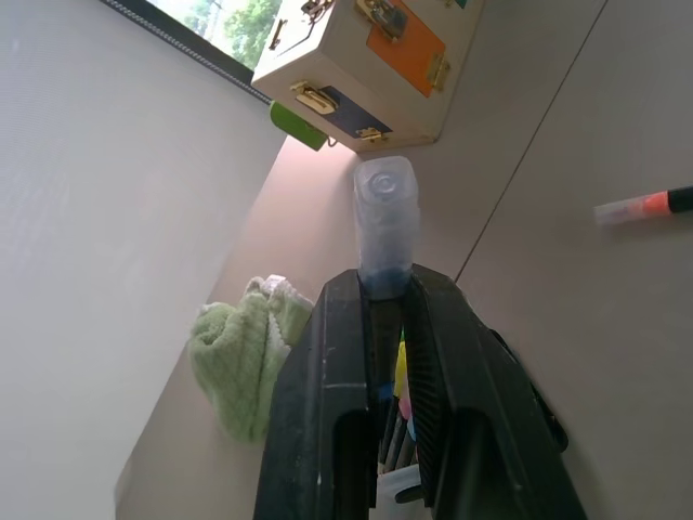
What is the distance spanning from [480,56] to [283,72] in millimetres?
159

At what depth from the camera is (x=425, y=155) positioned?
35.2cm

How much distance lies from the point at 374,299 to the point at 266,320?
0.883 ft

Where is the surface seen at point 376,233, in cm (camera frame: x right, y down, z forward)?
(0.5, -0.5, 8.0)

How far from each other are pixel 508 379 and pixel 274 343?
288 millimetres

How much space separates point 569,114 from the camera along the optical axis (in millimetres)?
251

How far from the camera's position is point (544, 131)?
0.858 ft

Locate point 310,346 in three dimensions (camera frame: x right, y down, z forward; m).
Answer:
(-0.006, 0.014, 0.070)

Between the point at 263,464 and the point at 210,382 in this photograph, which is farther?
the point at 210,382

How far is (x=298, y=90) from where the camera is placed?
0.359m

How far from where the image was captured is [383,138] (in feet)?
1.259

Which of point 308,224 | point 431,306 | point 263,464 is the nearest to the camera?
point 263,464

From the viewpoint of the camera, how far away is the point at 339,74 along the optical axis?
311mm

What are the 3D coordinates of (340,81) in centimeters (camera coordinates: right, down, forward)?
(-0.5, -13.7, 32.2)

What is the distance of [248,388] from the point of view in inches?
13.49

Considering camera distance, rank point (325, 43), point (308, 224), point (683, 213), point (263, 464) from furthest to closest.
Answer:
point (308, 224), point (325, 43), point (683, 213), point (263, 464)

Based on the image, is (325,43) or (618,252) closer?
(618,252)

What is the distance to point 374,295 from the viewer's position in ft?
0.290

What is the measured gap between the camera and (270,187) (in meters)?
0.643

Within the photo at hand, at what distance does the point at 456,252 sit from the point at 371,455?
235 millimetres

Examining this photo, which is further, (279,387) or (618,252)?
(618,252)

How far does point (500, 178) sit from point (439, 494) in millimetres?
245

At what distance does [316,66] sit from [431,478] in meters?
0.306
